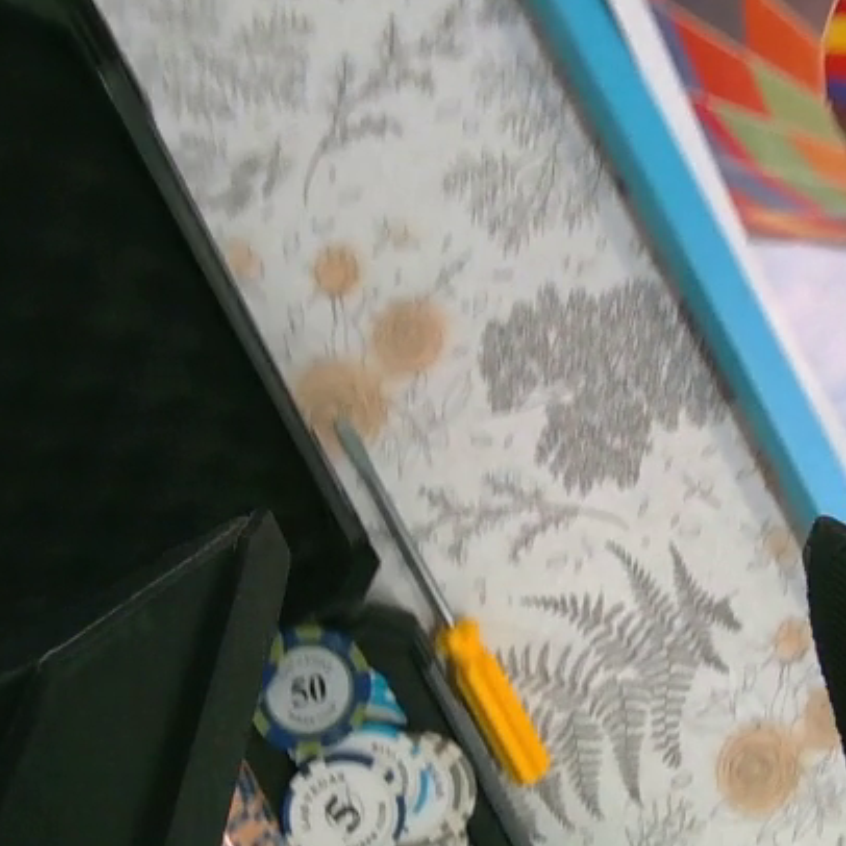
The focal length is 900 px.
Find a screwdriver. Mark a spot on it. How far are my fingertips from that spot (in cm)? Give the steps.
Where the fingertips would meet: pixel (537, 527), depth ≈ 14.9 cm
Screwdriver: pixel (488, 694), depth ≈ 34.8 cm
Forward = object depth - fingertip depth = 34.8 - 14.9 = 19.9 cm
Right of the fingertips ≈ -2.2 cm
Down from the fingertips ≈ 9.1 cm
Total distance = √(forward² + right² + down²) = √(19.9² + (-2.2)² + 9.1²) = 22.0 cm
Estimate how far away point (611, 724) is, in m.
0.375
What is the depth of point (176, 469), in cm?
26.1
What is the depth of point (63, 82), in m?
0.185
